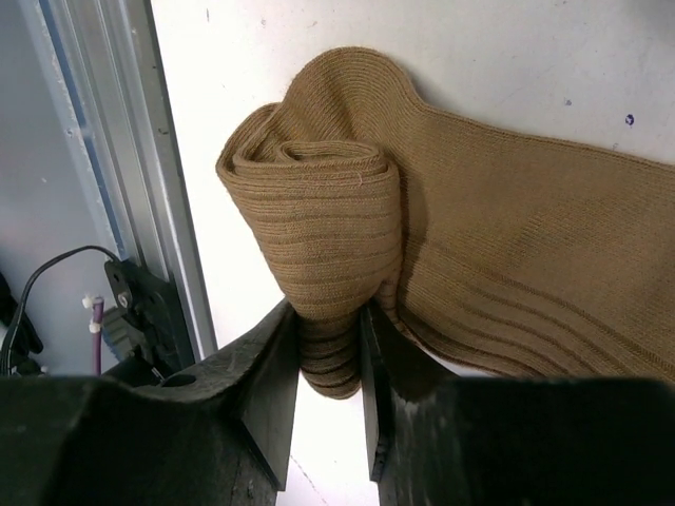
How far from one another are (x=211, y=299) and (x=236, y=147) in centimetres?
13.1

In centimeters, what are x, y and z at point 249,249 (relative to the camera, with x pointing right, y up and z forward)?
(-4.6, 0.1, 19.6)

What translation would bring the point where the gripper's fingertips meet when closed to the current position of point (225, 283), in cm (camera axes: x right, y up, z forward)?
(-5.9, 0.1, 7.3)

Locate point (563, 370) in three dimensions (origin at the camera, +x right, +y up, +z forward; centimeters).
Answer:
(6.1, -3.3, 11.5)

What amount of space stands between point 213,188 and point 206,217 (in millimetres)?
21

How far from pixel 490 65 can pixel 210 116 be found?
11.6 cm

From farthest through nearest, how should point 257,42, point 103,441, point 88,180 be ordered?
point 88,180
point 257,42
point 103,441

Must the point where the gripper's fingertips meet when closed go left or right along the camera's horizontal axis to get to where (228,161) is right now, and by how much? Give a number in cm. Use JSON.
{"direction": "left", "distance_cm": 3.1}

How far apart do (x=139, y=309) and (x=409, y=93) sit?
25.4cm

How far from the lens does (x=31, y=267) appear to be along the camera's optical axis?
438 millimetres

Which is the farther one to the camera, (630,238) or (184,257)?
(184,257)

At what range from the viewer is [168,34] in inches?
6.47

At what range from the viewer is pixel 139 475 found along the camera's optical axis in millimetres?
42

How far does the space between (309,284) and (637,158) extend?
0.09 m

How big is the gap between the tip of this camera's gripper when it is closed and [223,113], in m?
0.09

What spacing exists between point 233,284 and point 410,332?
11.3cm

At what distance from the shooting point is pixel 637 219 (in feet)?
0.31

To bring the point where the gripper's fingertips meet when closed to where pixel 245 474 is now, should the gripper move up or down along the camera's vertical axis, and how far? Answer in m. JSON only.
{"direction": "down", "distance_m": 0.020}

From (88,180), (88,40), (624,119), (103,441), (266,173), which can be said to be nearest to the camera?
(103,441)

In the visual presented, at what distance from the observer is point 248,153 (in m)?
0.13

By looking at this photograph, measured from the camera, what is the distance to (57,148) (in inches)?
10.29

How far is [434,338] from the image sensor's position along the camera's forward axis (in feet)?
0.44

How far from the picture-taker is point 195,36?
15.6 centimetres

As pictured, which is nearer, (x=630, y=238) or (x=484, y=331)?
(x=630, y=238)

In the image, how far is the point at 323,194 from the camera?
0.11m

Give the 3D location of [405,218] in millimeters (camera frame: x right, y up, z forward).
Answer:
(18, 10, 126)

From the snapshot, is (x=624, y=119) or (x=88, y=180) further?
(x=88, y=180)
